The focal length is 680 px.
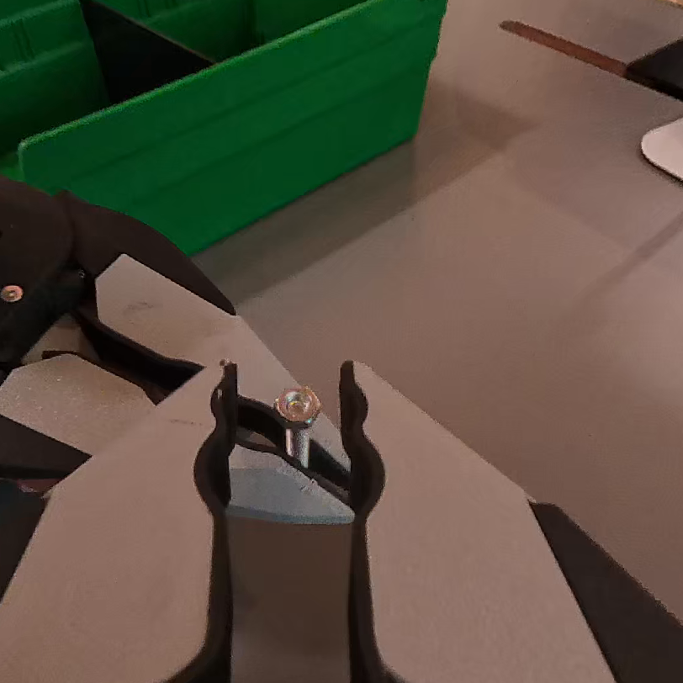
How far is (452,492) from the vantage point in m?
0.096

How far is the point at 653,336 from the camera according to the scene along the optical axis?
35.5 centimetres

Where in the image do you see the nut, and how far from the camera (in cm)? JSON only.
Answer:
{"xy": [297, 405], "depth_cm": 16.4}

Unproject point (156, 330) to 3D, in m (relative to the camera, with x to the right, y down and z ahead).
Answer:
(-0.054, -0.001, 0.194)

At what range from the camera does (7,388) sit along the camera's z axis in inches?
6.92

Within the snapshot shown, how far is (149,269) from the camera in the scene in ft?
0.675

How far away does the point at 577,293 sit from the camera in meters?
0.378

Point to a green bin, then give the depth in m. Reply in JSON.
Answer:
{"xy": [227, 140], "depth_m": 0.370}

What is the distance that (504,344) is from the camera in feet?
1.150

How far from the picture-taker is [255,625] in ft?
0.787

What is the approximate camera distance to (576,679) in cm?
6.8
